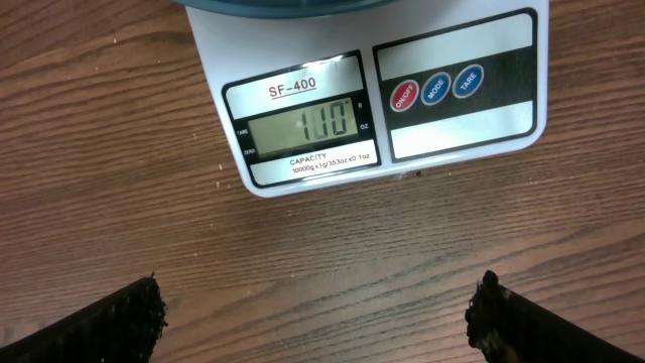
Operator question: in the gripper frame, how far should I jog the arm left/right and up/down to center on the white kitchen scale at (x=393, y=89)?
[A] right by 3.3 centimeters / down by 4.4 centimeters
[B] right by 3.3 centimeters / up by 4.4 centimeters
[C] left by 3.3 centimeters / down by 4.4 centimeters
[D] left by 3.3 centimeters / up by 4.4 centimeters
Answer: [B] right by 3.3 centimeters / up by 4.4 centimeters
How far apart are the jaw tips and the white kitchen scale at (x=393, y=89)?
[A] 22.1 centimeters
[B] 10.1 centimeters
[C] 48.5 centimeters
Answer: [B] 10.1 centimeters
